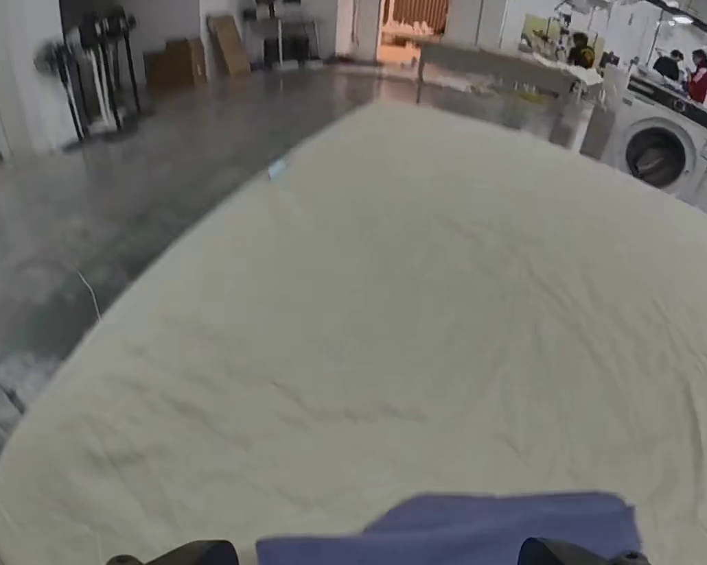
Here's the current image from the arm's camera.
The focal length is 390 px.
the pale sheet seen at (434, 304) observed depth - 16 in.
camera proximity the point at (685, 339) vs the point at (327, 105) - The point at (685, 339).
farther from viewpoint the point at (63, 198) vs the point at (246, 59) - The point at (246, 59).
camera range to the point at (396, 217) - 22 in.
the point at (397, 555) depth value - 8 in.
